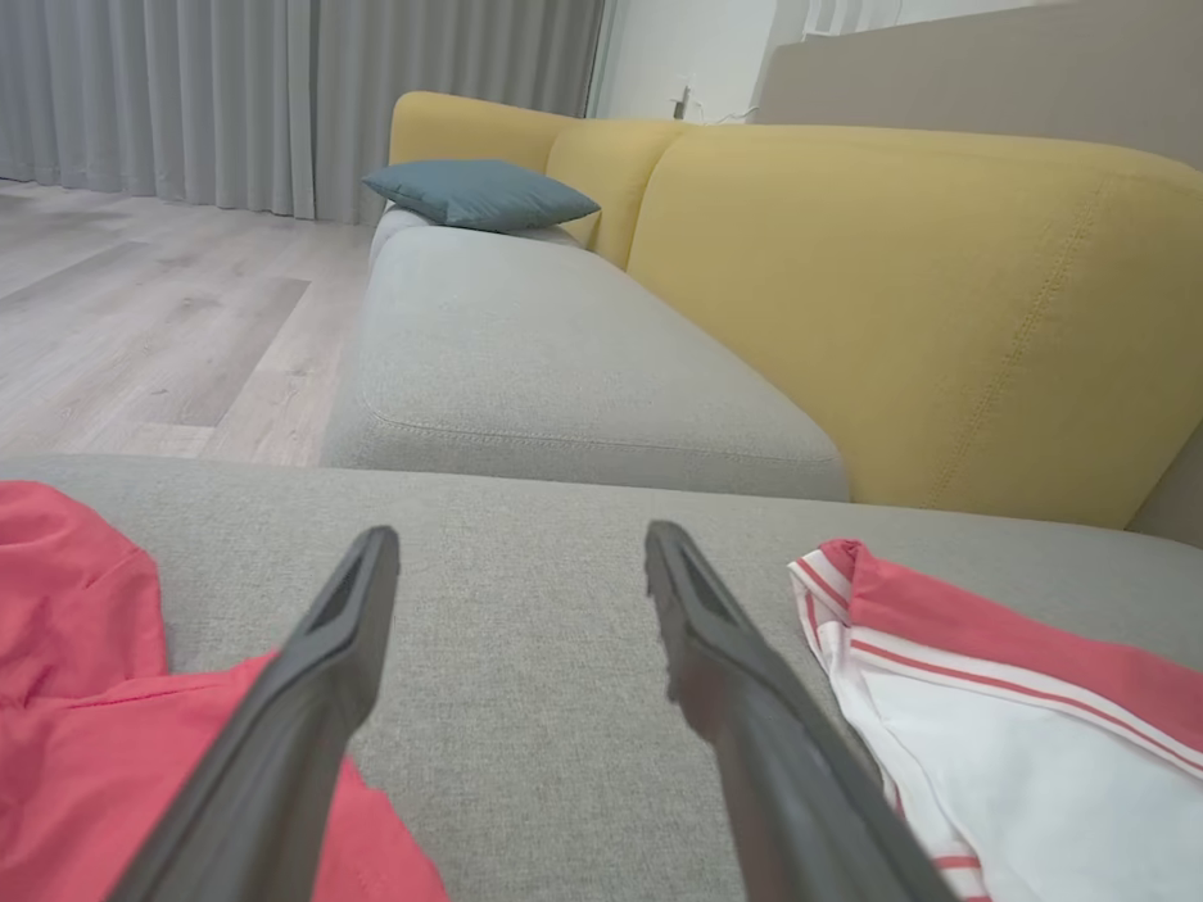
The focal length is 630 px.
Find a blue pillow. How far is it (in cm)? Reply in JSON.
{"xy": [469, 194], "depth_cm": 153.5}
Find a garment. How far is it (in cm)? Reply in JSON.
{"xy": [1079, 761], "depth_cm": 23.2}
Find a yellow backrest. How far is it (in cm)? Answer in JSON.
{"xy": [987, 290], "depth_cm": 58.2}
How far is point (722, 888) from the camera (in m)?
0.197
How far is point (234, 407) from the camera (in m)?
1.264
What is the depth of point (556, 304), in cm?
90.7
